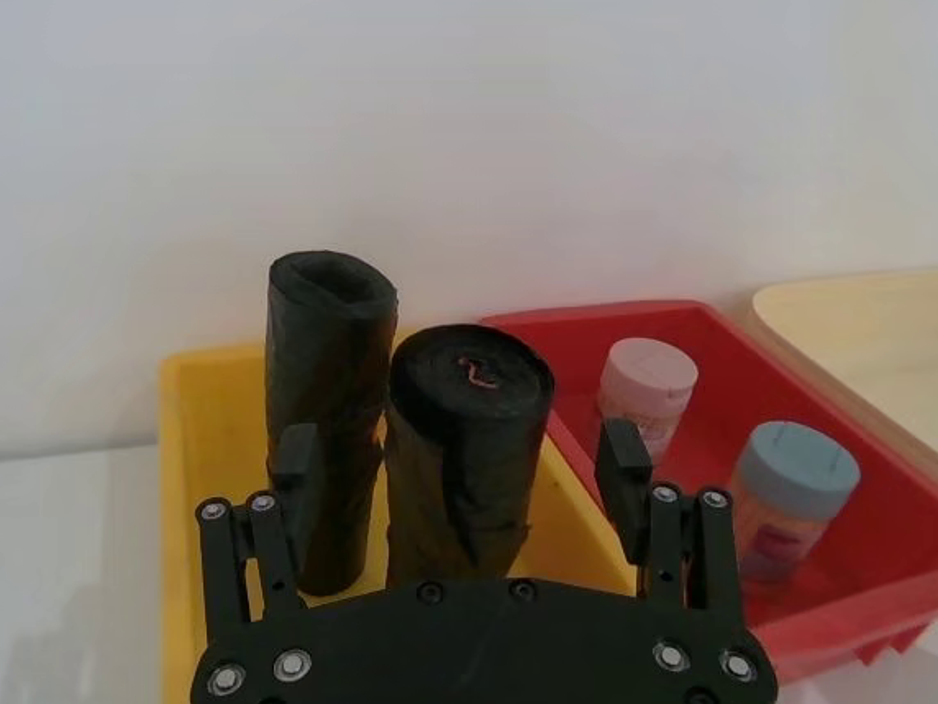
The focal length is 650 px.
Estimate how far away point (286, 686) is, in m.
0.110
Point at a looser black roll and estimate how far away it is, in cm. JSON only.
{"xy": [332, 302], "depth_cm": 21.0}
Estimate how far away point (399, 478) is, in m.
0.205
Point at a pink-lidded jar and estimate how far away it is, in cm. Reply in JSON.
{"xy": [648, 378], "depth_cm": 37.2}
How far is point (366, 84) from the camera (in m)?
0.308
